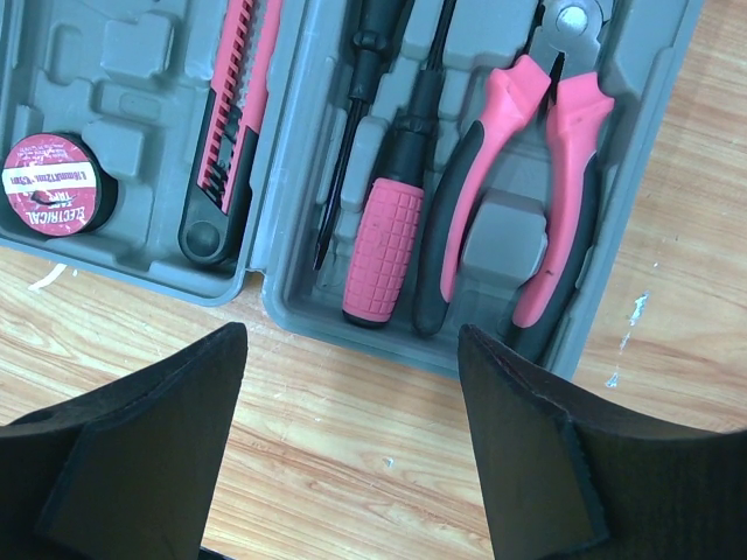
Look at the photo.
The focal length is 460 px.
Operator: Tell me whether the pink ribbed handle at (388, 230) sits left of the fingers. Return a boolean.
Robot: false
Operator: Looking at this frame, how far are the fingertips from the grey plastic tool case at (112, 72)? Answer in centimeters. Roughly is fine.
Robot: It's 14 centimeters.
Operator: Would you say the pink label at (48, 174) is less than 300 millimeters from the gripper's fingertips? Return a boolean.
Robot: true
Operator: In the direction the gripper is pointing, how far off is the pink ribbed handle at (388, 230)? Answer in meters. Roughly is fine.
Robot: 0.04 meters ahead.
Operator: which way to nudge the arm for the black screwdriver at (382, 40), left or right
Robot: Confirmed: right.
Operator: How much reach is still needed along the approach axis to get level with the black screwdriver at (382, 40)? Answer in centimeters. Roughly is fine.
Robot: 9 centimeters.
